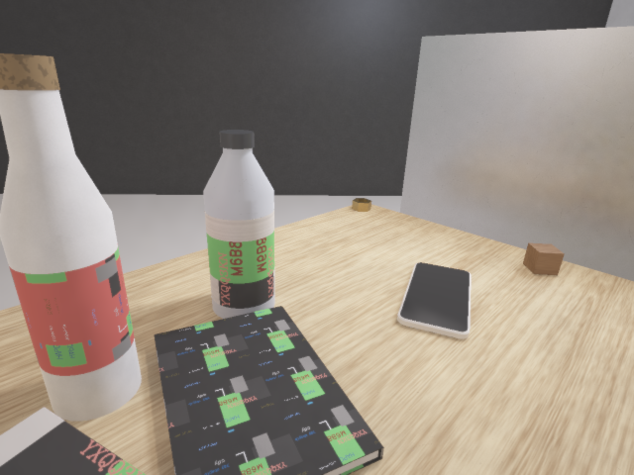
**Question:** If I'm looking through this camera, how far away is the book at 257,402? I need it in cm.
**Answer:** 27.1

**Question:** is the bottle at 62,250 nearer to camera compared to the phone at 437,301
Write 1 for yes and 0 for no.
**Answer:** 1

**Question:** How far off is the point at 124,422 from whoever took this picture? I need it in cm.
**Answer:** 26.5

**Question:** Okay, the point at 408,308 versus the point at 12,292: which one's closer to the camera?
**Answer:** point at 408,308

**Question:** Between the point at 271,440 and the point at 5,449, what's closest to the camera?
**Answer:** point at 5,449

